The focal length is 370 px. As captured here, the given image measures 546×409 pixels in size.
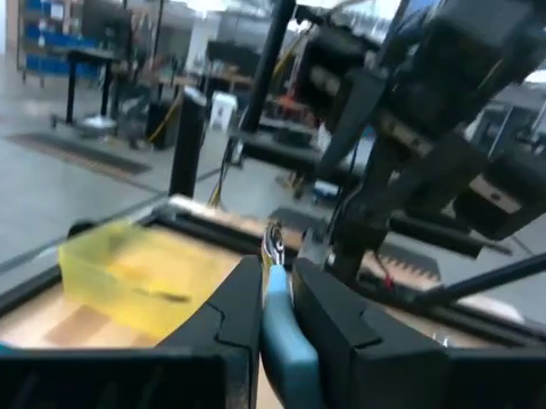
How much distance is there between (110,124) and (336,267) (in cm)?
445.6

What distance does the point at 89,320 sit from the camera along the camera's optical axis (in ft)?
1.37

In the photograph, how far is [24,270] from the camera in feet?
5.78

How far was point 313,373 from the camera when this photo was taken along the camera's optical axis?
7.5 centimetres

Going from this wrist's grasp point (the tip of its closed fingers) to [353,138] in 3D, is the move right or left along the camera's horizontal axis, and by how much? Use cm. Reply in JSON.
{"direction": "right", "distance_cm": 5.1}

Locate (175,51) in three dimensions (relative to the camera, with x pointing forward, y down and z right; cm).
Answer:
(483.4, -204.4, -130.7)

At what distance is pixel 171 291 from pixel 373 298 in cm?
34.5

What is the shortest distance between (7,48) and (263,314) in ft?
21.77

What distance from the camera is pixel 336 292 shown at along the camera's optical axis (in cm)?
8.1

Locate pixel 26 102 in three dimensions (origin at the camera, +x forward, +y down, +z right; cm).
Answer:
(480.5, -141.0, -340.7)

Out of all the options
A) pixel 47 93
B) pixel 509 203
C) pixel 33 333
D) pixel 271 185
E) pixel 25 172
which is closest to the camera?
pixel 509 203

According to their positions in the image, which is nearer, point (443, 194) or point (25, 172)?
point (443, 194)

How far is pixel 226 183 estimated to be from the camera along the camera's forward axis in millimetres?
3760

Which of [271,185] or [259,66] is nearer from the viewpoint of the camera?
[259,66]

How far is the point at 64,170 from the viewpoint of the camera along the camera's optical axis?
3060mm

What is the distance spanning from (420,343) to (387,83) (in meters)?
0.23

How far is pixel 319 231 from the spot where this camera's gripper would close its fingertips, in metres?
0.72

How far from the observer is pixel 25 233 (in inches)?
81.17

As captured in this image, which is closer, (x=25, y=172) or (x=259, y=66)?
(x=259, y=66)

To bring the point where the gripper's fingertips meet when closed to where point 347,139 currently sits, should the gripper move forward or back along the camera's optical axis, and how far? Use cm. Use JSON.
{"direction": "forward", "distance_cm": 12.8}

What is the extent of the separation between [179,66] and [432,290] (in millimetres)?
4949

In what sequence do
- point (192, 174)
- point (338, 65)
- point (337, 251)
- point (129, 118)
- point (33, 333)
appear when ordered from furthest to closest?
point (129, 118), point (192, 174), point (337, 251), point (33, 333), point (338, 65)

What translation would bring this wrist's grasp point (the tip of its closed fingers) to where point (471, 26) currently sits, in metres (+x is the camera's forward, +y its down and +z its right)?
(0.099, -0.117, 0.107)

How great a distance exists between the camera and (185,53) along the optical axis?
190.53 inches

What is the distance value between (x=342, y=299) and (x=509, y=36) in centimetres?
20.1

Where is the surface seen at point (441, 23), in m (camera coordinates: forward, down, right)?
(0.216, -0.102, 0.095)

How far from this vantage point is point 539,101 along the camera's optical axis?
4.89 metres
